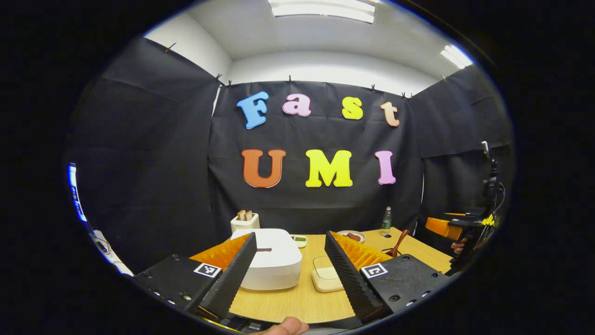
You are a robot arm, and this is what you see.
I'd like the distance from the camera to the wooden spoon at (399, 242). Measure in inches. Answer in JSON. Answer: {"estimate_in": 15.0}
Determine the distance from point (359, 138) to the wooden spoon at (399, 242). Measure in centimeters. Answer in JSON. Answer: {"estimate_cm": 82.4}
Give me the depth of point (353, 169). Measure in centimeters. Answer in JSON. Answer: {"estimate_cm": 97.9}
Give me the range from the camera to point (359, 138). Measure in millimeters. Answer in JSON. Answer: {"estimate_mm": 988}
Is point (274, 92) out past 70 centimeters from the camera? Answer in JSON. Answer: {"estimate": true}
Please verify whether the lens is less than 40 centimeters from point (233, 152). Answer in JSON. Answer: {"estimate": false}
